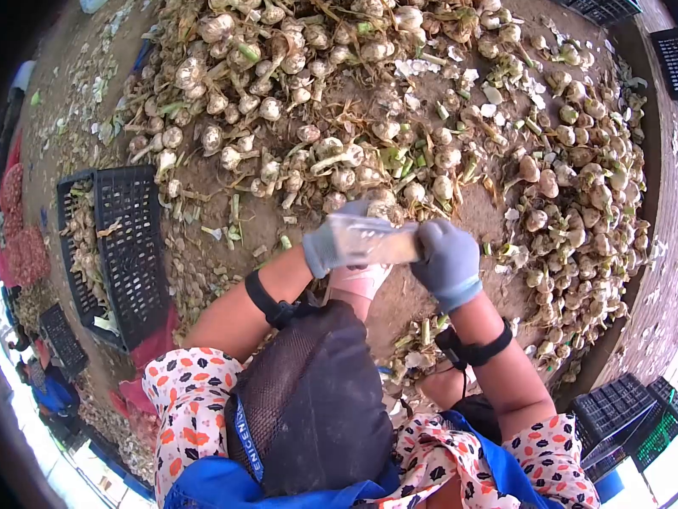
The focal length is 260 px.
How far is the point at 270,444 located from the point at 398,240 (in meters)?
0.24

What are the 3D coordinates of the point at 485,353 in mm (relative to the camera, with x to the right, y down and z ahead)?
(191, 133, 289)

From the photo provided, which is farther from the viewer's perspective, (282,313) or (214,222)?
(214,222)

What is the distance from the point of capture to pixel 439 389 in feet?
1.85

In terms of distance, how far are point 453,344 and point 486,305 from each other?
0.277 feet

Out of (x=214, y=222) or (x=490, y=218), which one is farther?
(x=214, y=222)

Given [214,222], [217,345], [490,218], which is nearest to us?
[217,345]

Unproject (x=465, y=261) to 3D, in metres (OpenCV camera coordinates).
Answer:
(0.154, 0.008, 0.293)

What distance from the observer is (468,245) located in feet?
0.98

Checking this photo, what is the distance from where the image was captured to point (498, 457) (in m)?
0.16

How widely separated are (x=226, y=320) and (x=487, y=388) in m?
0.36

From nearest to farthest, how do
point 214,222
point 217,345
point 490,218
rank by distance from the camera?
1. point 217,345
2. point 490,218
3. point 214,222

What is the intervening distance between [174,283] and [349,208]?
23.69 inches

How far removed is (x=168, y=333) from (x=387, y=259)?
0.73m

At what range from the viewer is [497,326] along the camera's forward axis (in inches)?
11.50

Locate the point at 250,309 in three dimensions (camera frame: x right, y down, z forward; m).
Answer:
(-0.106, 0.065, 0.294)

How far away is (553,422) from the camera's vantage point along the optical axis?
0.562 ft

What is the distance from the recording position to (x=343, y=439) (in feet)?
0.42

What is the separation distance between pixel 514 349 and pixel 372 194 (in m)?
0.35

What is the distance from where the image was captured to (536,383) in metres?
0.25

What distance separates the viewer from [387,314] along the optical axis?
58.4 centimetres

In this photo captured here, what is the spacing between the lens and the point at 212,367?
0.744 feet
